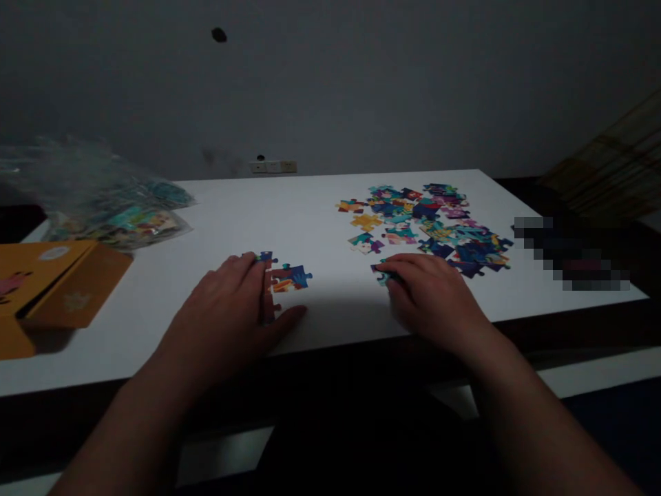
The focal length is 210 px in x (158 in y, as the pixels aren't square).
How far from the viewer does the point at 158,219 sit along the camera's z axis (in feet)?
1.10

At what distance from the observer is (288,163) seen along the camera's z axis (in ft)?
3.94

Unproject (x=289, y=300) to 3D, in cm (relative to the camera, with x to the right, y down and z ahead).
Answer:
(-5.2, 9.0, 27.9)

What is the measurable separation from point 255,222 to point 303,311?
0.23 metres

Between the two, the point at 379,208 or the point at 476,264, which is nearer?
the point at 476,264

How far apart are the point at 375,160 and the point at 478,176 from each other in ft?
2.85

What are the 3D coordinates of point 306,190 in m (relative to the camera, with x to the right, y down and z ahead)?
(-0.050, -0.159, 0.448)

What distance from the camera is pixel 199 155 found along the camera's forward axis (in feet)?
3.80

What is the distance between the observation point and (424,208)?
0.41m

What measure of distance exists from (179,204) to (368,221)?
345 mm

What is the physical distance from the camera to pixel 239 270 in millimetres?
273

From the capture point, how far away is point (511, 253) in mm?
333

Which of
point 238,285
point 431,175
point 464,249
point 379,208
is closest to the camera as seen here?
point 238,285

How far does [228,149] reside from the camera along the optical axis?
1.15 m

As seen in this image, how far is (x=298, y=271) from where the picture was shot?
1.013 feet

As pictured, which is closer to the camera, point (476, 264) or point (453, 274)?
point (453, 274)

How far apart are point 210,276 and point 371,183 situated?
1.288 feet

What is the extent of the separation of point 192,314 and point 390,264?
233 millimetres

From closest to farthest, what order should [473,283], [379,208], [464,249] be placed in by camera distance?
[473,283]
[464,249]
[379,208]

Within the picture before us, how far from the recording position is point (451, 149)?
1.25 metres

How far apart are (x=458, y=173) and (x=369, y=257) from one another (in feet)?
1.33

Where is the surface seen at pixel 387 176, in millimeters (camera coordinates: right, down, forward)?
(135, -220, 491)

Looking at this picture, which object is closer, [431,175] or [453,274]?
[453,274]
